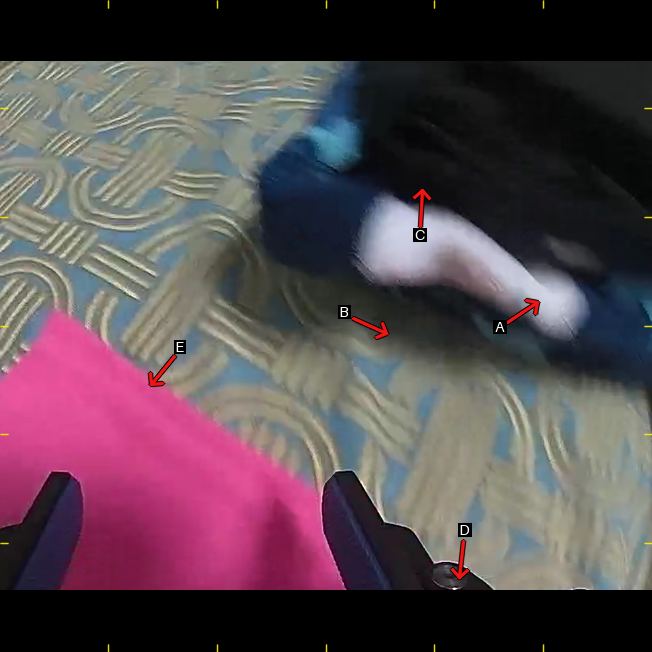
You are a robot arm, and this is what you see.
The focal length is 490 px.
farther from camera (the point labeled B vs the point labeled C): the point labeled B
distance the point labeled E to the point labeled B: 9.2 cm
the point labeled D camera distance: 7.5 cm
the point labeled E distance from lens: 16.8 cm
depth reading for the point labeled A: 15.0 cm
